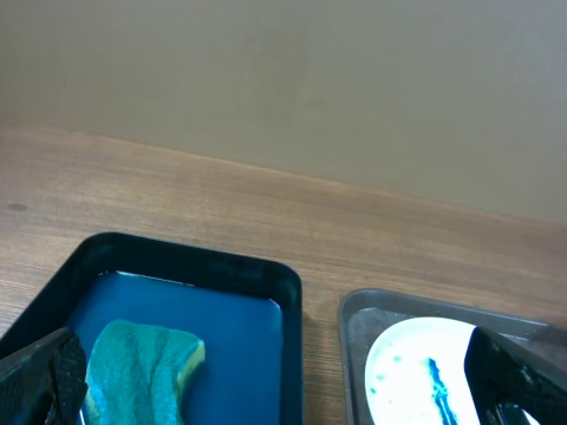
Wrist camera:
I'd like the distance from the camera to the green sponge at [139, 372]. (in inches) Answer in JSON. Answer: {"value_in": 9.0}
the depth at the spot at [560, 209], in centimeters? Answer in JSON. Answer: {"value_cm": 65.2}
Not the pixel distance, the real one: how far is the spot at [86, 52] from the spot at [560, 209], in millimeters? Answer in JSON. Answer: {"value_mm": 784}
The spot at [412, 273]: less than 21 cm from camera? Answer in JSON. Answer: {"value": false}
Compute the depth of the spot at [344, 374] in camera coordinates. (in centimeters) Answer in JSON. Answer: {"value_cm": 29.5}
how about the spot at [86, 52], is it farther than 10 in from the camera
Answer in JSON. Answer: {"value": true}
